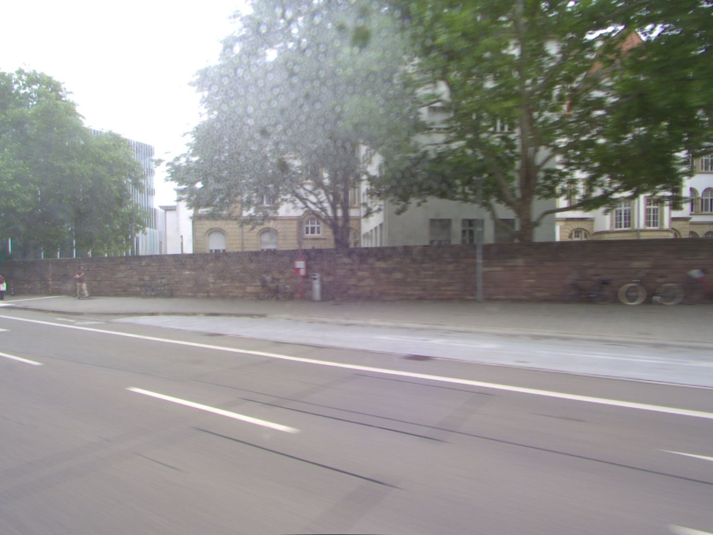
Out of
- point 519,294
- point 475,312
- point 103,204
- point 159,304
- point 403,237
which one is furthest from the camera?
point 103,204

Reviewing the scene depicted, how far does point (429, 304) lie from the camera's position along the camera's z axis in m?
16.5

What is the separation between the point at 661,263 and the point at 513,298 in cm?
490

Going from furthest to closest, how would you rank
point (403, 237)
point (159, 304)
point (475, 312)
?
point (403, 237), point (159, 304), point (475, 312)

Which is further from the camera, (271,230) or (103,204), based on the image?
(271,230)

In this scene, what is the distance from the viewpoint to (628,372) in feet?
24.7

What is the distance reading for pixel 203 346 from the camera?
31.6 feet

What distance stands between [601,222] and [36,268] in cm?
4742

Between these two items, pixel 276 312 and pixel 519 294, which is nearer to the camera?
pixel 276 312

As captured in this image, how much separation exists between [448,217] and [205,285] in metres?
14.7

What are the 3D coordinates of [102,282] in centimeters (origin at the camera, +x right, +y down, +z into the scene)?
(-1502, 85, 2505)

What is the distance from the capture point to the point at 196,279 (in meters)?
22.3

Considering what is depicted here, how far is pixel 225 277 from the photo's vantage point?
70.7 feet

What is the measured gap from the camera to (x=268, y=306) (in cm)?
1743

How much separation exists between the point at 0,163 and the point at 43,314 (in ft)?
48.2

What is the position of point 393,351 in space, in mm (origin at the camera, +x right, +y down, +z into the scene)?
(770, 1723, 9324)

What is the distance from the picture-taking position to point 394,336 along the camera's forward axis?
36.3 feet

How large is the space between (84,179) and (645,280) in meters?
31.9

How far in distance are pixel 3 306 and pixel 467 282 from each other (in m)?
20.9

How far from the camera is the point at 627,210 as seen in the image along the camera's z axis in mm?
41810

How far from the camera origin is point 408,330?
11.9 metres

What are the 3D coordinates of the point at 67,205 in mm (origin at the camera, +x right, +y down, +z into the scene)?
(-19951, -4121, 29170)

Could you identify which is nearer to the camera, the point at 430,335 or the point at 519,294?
the point at 430,335
